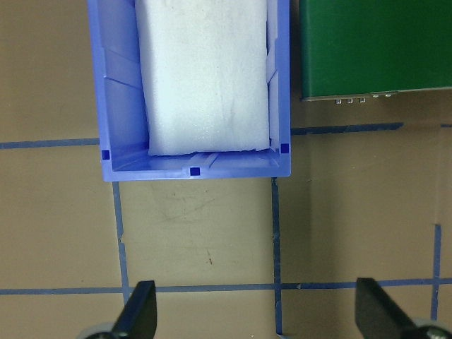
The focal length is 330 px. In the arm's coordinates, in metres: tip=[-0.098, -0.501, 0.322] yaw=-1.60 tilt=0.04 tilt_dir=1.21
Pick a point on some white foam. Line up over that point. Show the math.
White foam: pixel (203, 47)
Spot straight below the gripper: (246, 187)
Offset right in the picture ≈ -0.053 m
Offset up in the picture ≈ 0.192 m
Picture right, in the arm's axes = (cos(yaw), sin(yaw)) = (cos(-1.60), sin(-1.60)) = (-0.029, -1.000)
Picture up, in the arm's axes = (-sin(yaw), cos(yaw)) = (1.000, -0.029)
Move = offset right × picture right + offset up × picture up = -0.053 × (-0.029, -1.000) + 0.192 × (1.000, -0.029) = (0.194, 0.047) m
Target = tip + move = (-0.098, -0.501) + (0.194, 0.047) = (0.096, -0.454) m
Length of the move = √(0.194² + 0.047²) = 0.200 m
Lined up before moving (within 0.02 m)? 0.200 ≥ 0.02, so no
